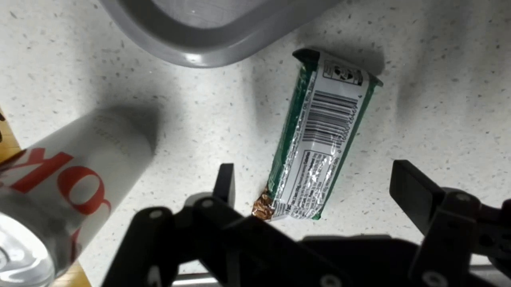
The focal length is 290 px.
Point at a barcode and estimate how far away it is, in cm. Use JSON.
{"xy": [332, 112], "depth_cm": 17.0}
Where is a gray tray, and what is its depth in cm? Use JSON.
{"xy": [199, 33], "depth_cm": 17.2}
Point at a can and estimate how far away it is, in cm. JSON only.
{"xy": [68, 179], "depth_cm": 13.5}
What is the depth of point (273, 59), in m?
0.181
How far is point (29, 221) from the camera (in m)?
0.113
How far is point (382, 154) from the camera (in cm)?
20.4
